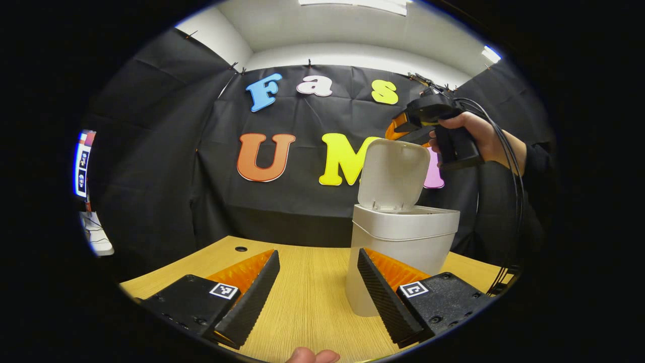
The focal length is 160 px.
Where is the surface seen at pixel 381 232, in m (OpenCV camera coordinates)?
(0.085, 0.076, 0.205)

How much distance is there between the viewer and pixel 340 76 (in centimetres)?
79.8

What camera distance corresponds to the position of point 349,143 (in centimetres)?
75.8

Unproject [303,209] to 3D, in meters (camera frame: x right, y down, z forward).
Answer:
(-0.075, 0.128, 0.717)

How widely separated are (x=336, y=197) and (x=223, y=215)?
1.877 ft

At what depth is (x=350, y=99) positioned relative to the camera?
2.584 ft

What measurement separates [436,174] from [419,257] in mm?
732

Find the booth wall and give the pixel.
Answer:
[167,166]

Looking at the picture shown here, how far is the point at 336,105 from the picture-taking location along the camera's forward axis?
78.2 cm

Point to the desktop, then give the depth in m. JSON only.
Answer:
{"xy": [307, 297], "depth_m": 0.302}

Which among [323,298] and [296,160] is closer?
[323,298]

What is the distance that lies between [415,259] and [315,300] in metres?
0.261

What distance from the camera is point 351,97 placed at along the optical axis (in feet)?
2.589

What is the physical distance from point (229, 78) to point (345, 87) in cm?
77.7

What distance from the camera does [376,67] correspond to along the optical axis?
0.804 m

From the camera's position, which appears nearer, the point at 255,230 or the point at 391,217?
the point at 391,217

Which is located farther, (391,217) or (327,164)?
(327,164)

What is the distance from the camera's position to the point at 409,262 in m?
0.197

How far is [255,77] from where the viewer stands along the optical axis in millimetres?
776
